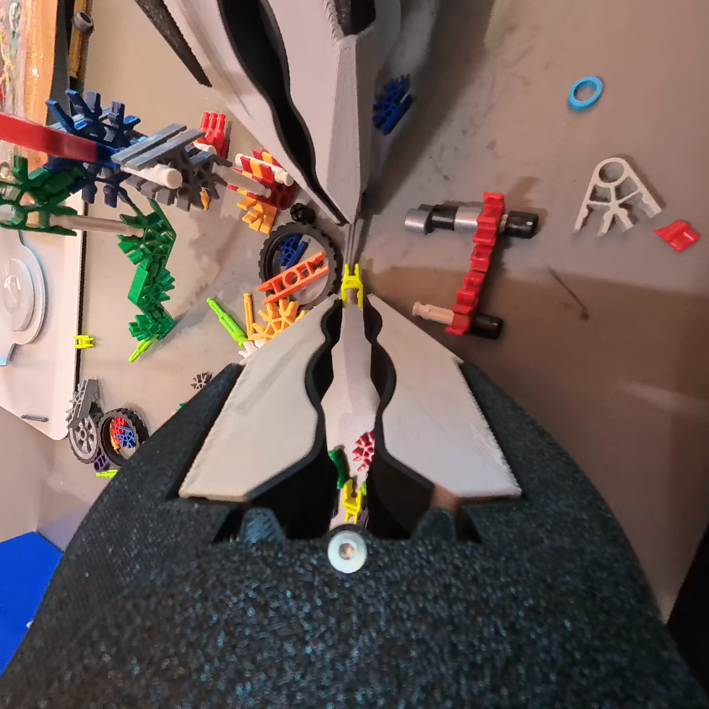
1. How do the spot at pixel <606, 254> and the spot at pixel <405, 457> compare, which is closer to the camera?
the spot at pixel <405, 457>
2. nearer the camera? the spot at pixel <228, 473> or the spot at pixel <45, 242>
the spot at pixel <228, 473>
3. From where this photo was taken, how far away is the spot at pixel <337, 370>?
16.5 centimetres
